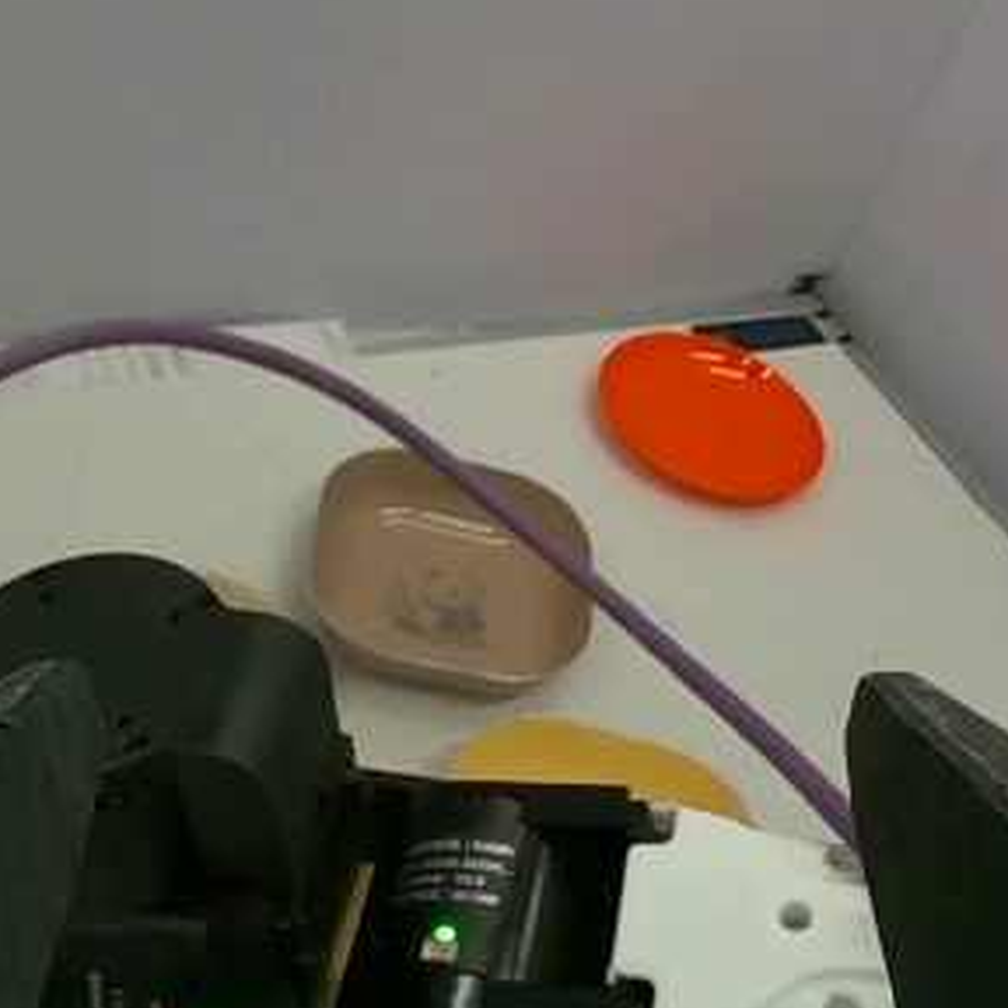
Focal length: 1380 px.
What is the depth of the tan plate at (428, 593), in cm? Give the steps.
True size ≈ 14.2 cm
Edge pixels: (322, 502), (530, 684)
Size in the image = sqrt((530 - 322)^2 + (684 - 502)^2) = 276 px
Distance from the camera = focal length * true size / size in the image = 1380 * 14.2 / 276 = 71.0 cm
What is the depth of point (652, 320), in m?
1.01
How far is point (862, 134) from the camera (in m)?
0.96
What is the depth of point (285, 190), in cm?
77.8
